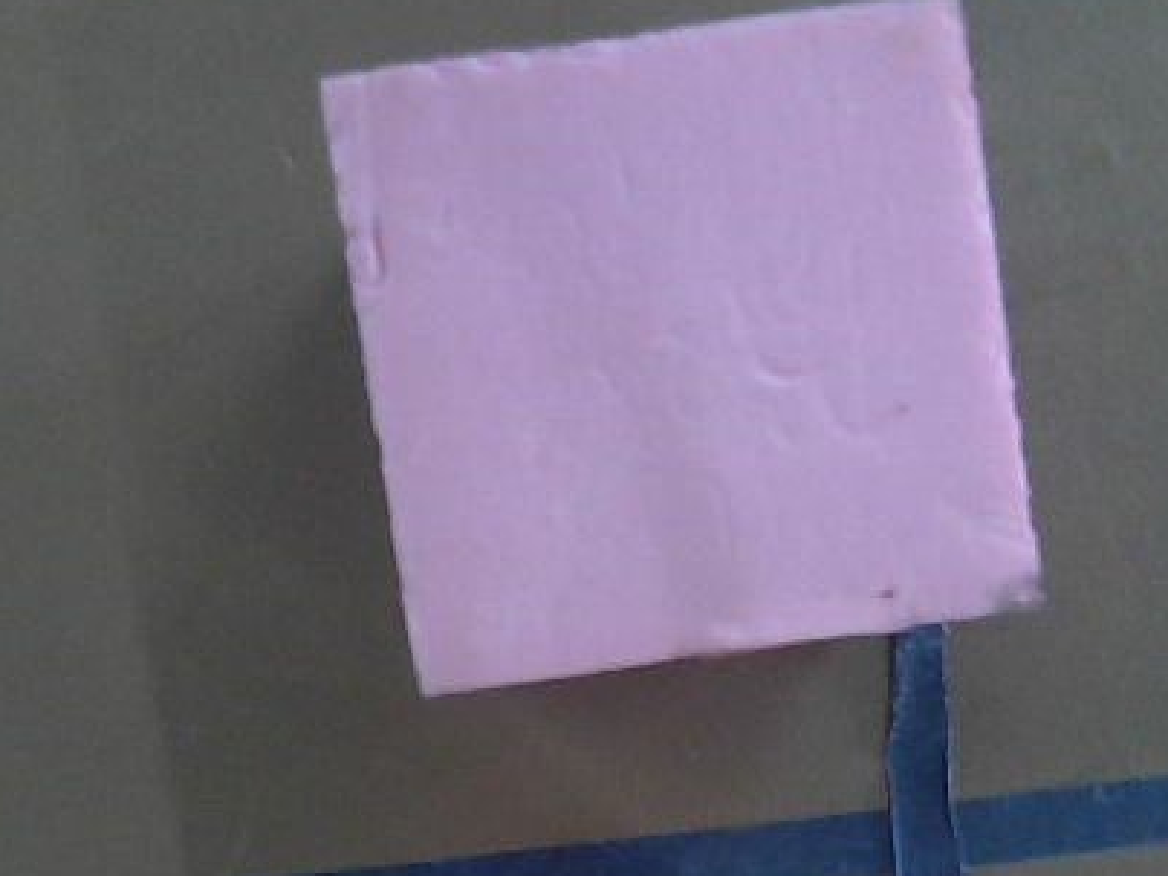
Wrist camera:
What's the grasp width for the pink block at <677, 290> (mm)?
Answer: around 61 millimetres
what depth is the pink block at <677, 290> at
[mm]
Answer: around 128 millimetres
